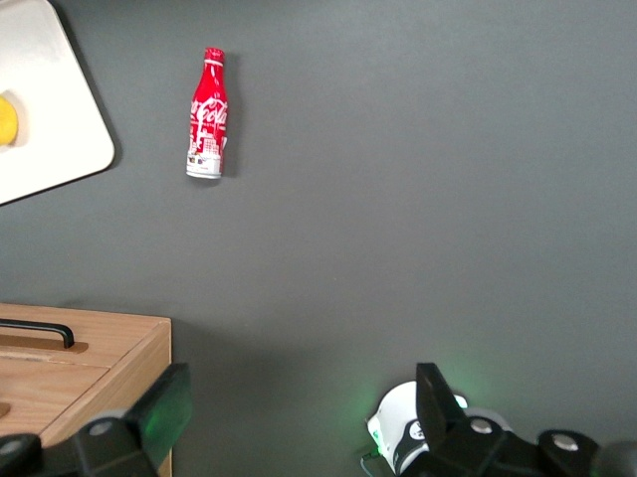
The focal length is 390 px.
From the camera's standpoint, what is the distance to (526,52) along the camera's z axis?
1.867 feet

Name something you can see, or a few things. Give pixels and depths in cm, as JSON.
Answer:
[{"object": "tray", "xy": [50, 129], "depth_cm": 59.7}]

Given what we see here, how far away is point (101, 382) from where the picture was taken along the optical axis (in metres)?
0.479

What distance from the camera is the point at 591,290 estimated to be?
656 mm

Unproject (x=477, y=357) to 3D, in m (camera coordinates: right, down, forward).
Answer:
(0.277, 0.212, 0.684)

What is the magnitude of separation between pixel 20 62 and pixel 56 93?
65 mm

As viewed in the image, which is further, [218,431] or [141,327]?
[218,431]

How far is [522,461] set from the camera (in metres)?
0.091

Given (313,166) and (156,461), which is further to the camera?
(313,166)

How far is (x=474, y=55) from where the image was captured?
0.569m

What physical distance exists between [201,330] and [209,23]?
49.5 centimetres

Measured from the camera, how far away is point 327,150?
1.977 feet

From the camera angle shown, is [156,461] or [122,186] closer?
[156,461]

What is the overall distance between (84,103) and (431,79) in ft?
1.758

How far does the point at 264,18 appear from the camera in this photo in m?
0.560

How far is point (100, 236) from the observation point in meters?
0.634

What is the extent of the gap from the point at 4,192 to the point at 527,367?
0.942 meters

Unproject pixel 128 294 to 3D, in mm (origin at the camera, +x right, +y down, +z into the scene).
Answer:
(-335, 96, 658)
